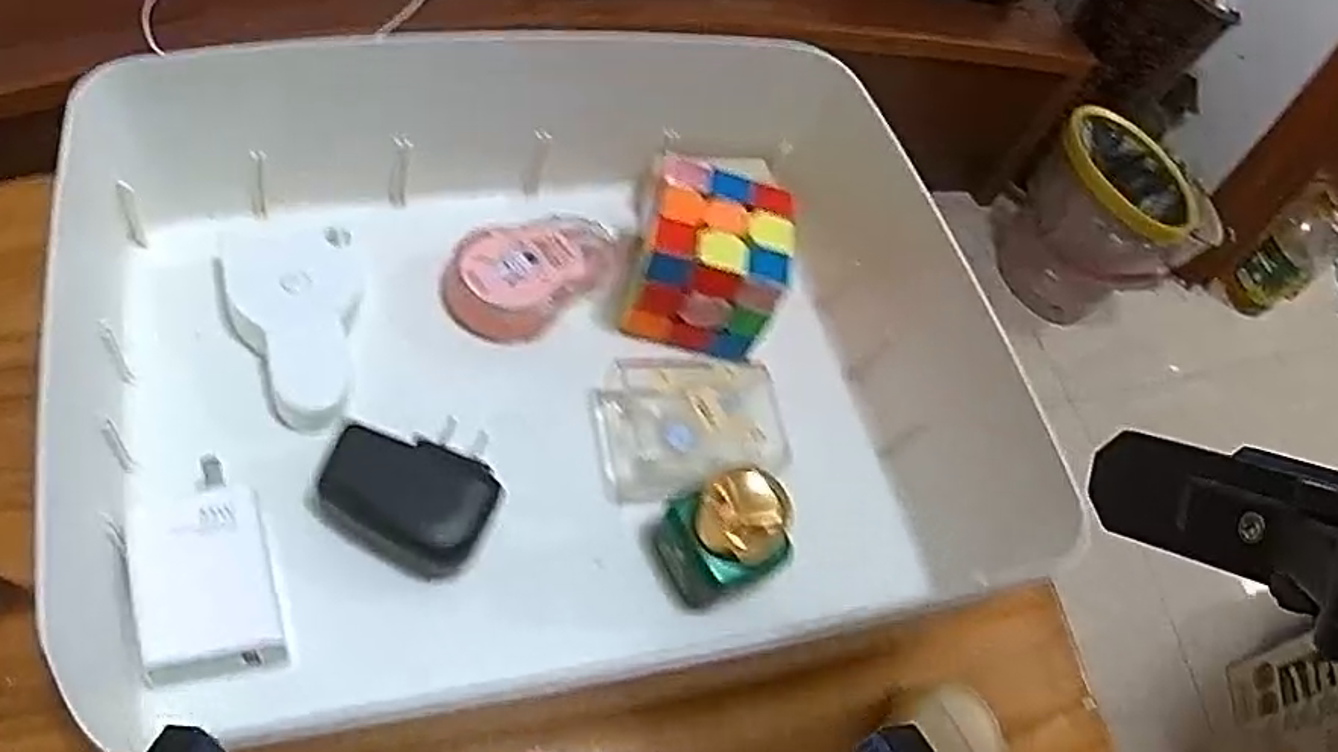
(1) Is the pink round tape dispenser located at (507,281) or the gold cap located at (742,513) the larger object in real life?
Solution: pink round tape dispenser
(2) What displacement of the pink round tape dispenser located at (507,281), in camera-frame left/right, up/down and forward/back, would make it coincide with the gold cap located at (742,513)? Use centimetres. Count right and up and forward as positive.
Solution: [7.5, -8.6, -5.8]
